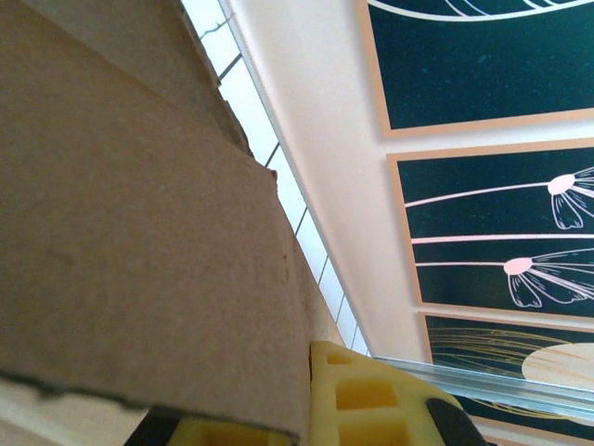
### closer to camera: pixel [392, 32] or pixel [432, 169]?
pixel [392, 32]

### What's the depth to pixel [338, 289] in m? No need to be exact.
0.57

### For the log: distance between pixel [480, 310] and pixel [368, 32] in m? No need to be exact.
0.48

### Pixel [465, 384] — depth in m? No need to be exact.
0.76

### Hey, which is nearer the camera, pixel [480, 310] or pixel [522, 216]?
pixel [522, 216]

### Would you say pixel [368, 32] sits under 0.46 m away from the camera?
Yes.

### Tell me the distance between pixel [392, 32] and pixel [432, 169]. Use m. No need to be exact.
0.16

